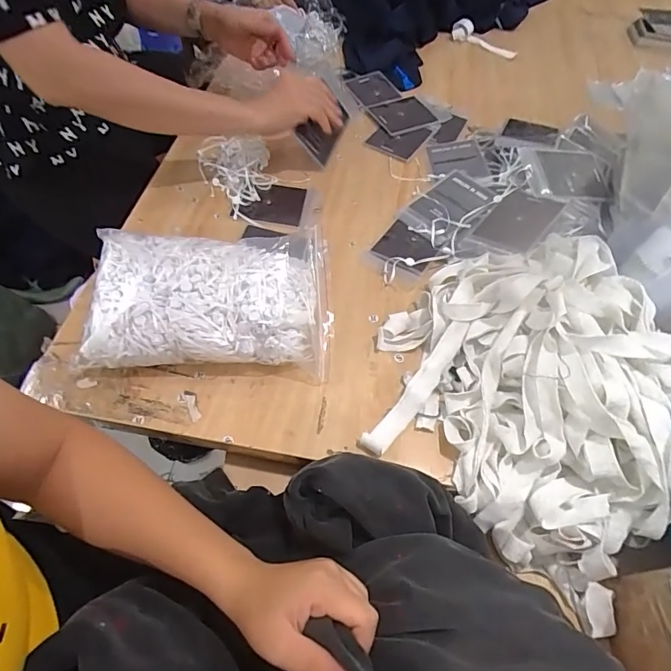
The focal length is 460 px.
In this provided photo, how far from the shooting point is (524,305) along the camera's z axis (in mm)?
474

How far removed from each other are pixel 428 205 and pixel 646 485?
428mm

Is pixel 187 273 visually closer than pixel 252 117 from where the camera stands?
Yes

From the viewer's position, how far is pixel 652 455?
0.406m

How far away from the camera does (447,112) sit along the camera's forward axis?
0.814 meters

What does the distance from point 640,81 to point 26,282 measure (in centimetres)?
171.8

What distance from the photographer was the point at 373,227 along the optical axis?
2.128 feet

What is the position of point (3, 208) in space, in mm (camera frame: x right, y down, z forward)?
(-959, -367, 1327)

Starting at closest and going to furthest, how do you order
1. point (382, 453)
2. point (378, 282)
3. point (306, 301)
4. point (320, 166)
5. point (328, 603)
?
point (328, 603), point (382, 453), point (306, 301), point (378, 282), point (320, 166)

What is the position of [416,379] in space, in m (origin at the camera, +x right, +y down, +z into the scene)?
(0.088, 0.048, 0.501)

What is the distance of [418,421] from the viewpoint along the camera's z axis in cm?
48.7

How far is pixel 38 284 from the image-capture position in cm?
153.7

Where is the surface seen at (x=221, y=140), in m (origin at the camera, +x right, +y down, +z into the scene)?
(-0.175, -0.298, 0.703)

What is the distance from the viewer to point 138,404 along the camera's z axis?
1.569ft

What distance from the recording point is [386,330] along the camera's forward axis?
53.7 centimetres

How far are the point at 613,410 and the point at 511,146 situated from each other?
0.448m

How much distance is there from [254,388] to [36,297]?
1336 mm

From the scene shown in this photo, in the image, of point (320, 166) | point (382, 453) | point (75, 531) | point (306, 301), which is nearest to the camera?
point (75, 531)

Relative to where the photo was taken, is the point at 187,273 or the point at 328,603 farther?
the point at 187,273

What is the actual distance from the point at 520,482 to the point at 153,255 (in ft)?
1.438

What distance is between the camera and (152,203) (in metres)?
0.652

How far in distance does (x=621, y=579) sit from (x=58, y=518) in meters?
0.506

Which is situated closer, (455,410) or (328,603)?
(328,603)
